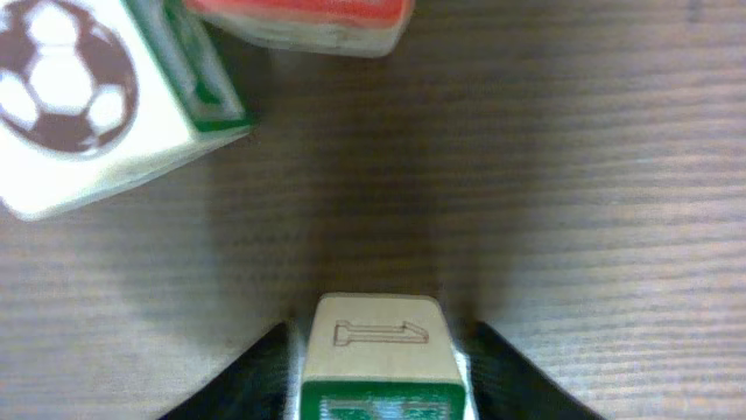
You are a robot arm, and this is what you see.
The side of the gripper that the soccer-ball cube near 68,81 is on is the left.
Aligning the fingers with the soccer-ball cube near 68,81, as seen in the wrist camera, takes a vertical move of 6.6 centimetres up.
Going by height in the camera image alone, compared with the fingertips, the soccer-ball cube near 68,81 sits higher.
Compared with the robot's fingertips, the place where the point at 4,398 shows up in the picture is lower.
